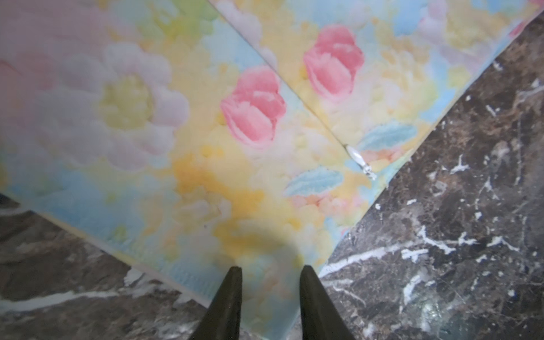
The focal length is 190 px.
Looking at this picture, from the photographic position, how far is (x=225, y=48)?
90 mm

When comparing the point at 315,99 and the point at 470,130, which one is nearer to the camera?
the point at 315,99

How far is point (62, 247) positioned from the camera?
0.088 metres

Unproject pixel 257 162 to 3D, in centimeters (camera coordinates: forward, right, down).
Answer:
(9.9, -0.8, -0.4)

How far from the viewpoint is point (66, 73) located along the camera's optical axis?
82 millimetres

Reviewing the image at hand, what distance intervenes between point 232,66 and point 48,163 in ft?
0.298

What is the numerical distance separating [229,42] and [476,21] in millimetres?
141

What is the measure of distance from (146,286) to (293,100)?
0.115 meters

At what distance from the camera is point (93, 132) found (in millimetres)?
86

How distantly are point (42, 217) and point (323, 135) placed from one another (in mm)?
138

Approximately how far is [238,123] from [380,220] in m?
0.100

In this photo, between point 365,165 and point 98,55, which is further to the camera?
point 365,165

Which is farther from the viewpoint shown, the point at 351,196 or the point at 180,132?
the point at 351,196

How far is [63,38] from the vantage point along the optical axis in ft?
0.264

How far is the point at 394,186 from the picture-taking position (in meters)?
0.119

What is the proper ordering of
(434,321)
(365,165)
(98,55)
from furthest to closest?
(434,321), (365,165), (98,55)

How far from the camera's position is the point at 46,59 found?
80 mm

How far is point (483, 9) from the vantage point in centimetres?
11.1

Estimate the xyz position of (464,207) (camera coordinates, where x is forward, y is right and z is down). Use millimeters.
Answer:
(131, 130, 24)

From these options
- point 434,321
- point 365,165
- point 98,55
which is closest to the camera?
point 98,55

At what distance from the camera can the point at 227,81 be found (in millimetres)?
92

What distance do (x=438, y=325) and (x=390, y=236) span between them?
0.248 feet

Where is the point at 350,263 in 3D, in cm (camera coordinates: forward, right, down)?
(11.8, 4.8, 5.3)
